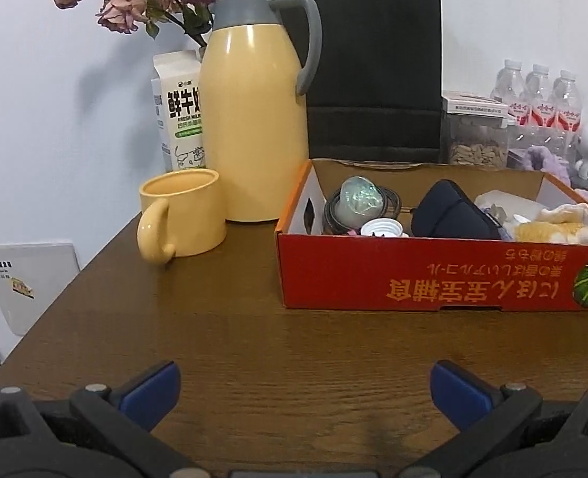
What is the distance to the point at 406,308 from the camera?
31.2 centimetres

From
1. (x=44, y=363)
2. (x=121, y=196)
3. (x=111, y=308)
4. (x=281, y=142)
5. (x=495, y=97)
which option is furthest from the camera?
(x=121, y=196)

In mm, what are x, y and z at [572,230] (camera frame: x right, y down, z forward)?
(257, -12, 298)

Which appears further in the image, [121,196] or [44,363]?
[121,196]

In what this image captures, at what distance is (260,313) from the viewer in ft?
1.076

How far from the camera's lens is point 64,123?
2.449 feet

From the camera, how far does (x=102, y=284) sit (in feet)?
1.278

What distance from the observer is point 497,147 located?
0.564 m

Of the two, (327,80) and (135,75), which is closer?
(327,80)

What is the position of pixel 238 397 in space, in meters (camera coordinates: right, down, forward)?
(-0.038, 0.104, 0.244)

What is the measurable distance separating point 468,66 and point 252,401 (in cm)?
67.2

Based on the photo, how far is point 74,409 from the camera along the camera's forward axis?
0.257 feet

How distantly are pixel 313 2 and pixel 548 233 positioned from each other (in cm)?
35.1

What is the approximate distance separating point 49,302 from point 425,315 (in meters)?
1.046

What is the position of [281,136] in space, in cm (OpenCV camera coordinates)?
(-1.5, -12.5, 46.5)

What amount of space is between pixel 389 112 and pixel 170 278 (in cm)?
40.8

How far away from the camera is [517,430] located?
7.0 centimetres

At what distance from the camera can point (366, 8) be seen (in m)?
0.519

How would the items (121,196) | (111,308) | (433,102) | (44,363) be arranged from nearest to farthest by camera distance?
(44,363)
(111,308)
(433,102)
(121,196)

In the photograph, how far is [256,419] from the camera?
22.6 centimetres

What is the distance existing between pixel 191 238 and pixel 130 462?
37.4 cm

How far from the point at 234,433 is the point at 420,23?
576 mm

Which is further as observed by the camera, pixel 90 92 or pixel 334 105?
pixel 90 92
